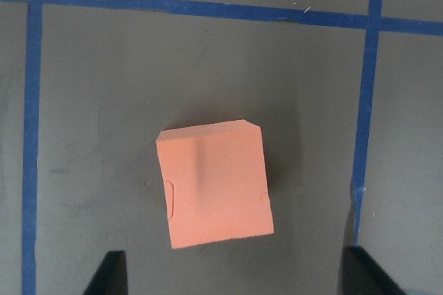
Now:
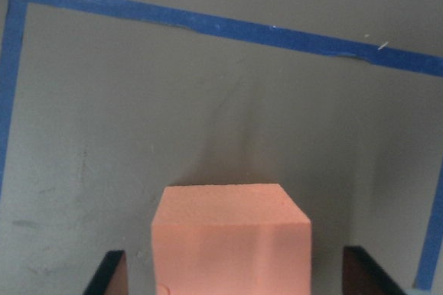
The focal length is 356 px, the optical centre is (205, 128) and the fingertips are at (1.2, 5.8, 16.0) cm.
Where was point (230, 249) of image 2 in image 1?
[210, 151]
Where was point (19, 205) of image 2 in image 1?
[52, 157]
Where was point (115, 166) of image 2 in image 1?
[122, 120]
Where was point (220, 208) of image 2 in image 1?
[201, 132]
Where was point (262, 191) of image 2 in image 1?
[231, 123]
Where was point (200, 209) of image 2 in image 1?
[188, 133]
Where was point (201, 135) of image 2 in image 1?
[183, 89]
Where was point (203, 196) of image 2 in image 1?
[188, 130]
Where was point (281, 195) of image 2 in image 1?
[244, 122]
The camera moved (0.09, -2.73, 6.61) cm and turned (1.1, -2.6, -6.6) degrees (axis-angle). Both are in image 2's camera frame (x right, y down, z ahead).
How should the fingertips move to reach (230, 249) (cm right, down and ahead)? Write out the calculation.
Match in image 1: (210, 151)
Lens distortion: small
With the camera's turn undone = (210, 151) rotated by (-1.1, 2.6, 6.6) degrees = (223, 159)
Disparity in y = 159 - 249 = -90 px
Pixels from centre = 159 - 128 = 31 px
Depth = (focal length · move down - pixels from centre · move ahead) / disparity = (356 · (-2.73) - 31 · 6.61) / (-90) = (-971.88 - 204.91) / (-90) = -1176.79 / (-90) = 13.1 cm
Right of the camera = (x - centre x) · depth / focal length = (230 - 205) · 13.1 / 356 = 0.9 cm
Down from the camera = (y - centre y) · depth / focal length = (249 - 128) · 13.1 / 356 = 4.5 cm
Offset = (right, down, depth) - fingertips = (0.9, 4.5, 13.1) - (1.2, 5.8, 16.0) = (-0.3, -1.3, -2.9) cm
Would closing now pinch that exact spot? maybe
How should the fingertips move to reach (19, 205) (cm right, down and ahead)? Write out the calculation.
Match in image 1: (52, 157)
Lens distortion: small
With the camera's turn undone = (52, 157) rotated by (-1.1, 2.6, 6.6) degrees = (68, 147)
Disparity in y = 147 - 205 = -58 px
Pixels from centre = 147 - 128 = 19 px
Depth = (focal length · move down - pixels from centre · move ahead) / disparity = (356 · (-2.73) - 19 · 6.61) / (-58) = (-971.88 - 125.59) / (-58) = -1097.47 / (-58) = 18.9 cm
Right of the camera = (x - centre x) · depth / focal length = (19 - 205) · 18.9 / 356 = -9.9 cm
Down from the camera = (y - centre y) · depth / focal length = (205 - 128) · 18.9 / 356 = 4.1 cm
Offset = (right, down, depth) - fingertips = (-9.9, 4.1, 18.9) - (1.2, 5.8, 16.0) = (-11.1, -1.7, 2.9) cm
Would closing now pinch that exact spot? no
